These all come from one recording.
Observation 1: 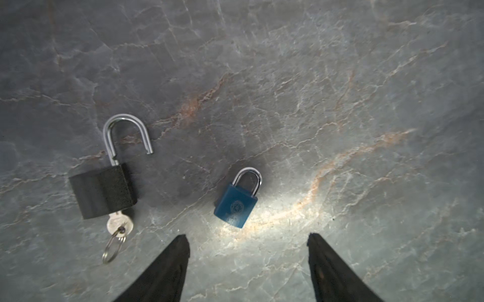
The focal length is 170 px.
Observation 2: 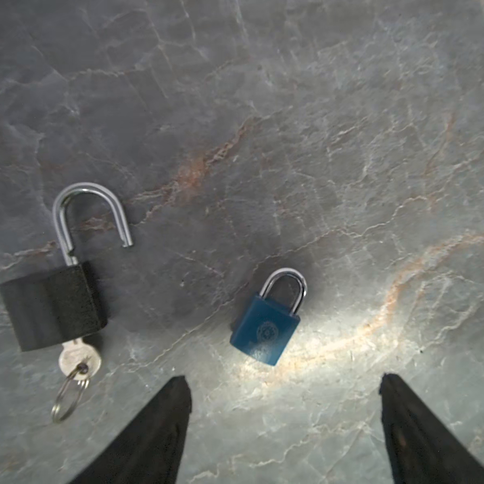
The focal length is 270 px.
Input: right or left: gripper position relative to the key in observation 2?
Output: Right.
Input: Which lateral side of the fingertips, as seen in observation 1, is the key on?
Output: Left.
